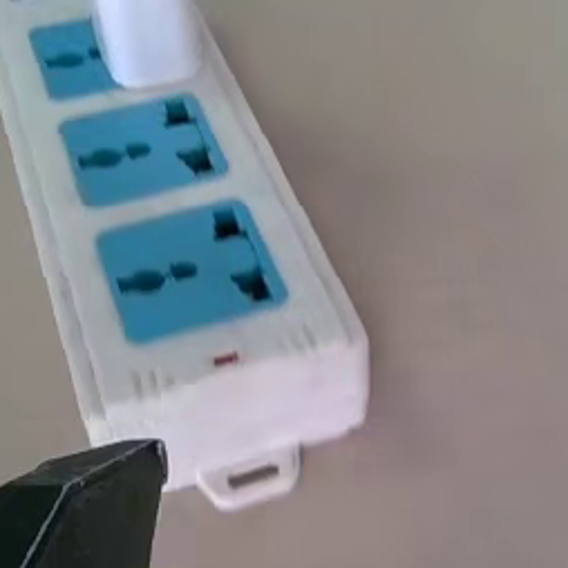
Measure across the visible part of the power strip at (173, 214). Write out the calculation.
Physical size ≈ 5.7 cm
Endpoints: (39, 251), (287, 184)
Size in pixels = √((287 − 39)² + (251 − 184)²) = 257 px
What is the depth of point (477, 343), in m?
0.222
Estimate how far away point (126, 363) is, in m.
0.168
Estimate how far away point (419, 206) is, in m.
0.248
